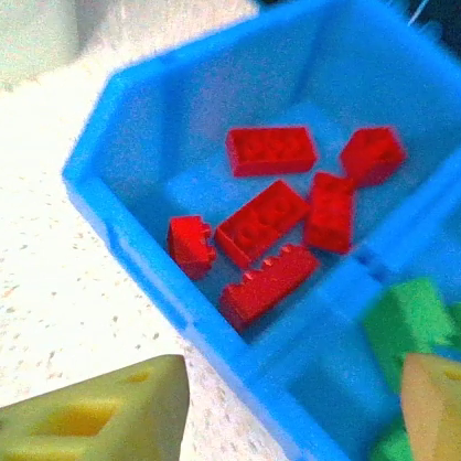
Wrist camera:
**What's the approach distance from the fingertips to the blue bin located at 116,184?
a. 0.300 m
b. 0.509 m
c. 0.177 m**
c

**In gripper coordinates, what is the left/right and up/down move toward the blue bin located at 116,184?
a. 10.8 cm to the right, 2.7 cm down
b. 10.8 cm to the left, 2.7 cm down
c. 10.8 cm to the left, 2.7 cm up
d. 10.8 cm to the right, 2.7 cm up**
b

